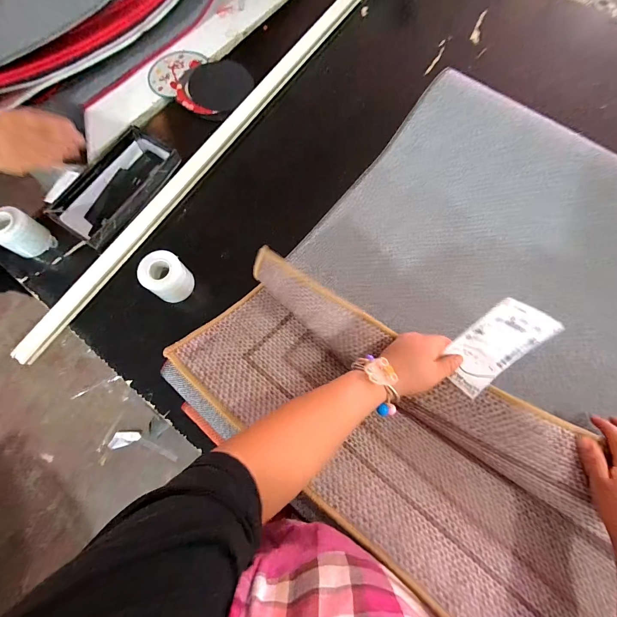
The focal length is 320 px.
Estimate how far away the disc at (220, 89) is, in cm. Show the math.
Endpoints: (187, 86), (254, 86)
Actual size ~ 14.3 cm
Size in pixels = 254 - 187 = 67 px
Distance = focal length * actual size / size in pixels = 320 * 14.3 / 67 = 68.3 cm
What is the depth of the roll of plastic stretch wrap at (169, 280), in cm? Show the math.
Endpoints: (144, 256), (187, 299)
Actual size ~ 9.6 cm
Size in pixels = sqrt((187 - 144)**2 + (299 - 256)**2) = 61 px
Distance = focal length * actual size / size in pixels = 320 * 9.6 / 61 = 50.4 cm
